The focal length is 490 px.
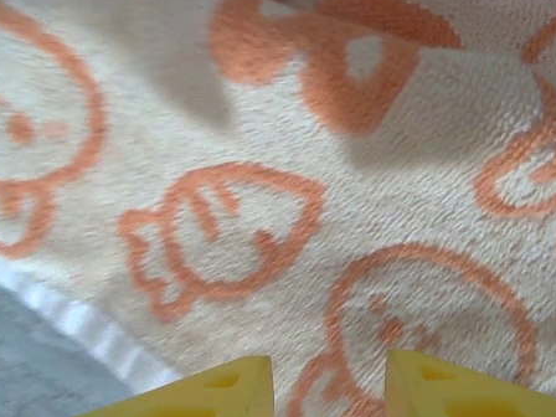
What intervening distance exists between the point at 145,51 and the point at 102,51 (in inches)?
0.40

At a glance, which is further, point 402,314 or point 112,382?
point 112,382

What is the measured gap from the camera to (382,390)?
0.114 metres

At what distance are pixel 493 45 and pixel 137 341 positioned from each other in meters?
0.121

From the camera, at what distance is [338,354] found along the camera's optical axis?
11.6 cm

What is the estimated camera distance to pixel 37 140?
123 millimetres

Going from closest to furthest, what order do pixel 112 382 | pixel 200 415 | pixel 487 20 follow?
pixel 200 415 < pixel 487 20 < pixel 112 382

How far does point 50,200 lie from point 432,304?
0.099 metres

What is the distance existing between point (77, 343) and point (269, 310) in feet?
0.223

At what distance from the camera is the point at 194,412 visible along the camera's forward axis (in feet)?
0.241

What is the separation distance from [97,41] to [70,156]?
1.18 inches

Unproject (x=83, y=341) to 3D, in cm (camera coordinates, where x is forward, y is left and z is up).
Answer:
(15.0, 5.7, -3.9)

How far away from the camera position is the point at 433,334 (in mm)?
104

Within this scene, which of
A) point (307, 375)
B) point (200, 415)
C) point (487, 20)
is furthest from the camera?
point (307, 375)

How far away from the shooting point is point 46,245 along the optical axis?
0.136 meters

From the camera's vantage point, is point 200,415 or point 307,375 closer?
point 200,415

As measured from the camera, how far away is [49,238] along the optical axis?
0.135 metres

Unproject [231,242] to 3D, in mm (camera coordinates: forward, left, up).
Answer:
(120, 11, -8)

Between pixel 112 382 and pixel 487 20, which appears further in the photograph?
pixel 112 382

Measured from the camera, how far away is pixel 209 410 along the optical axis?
0.238 feet

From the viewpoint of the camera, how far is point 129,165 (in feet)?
0.396

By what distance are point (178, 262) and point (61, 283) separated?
42 mm

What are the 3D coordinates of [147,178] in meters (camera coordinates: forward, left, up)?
(0.121, 0.032, 0.008)
